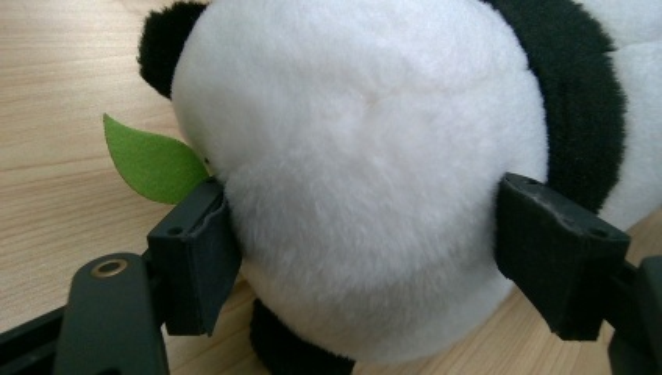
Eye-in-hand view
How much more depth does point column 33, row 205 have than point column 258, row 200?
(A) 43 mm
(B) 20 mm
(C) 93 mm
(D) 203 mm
A
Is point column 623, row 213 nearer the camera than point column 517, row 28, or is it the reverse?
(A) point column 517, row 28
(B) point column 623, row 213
A
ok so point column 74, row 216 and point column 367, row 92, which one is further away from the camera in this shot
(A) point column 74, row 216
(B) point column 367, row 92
A
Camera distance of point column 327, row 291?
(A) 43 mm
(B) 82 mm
B
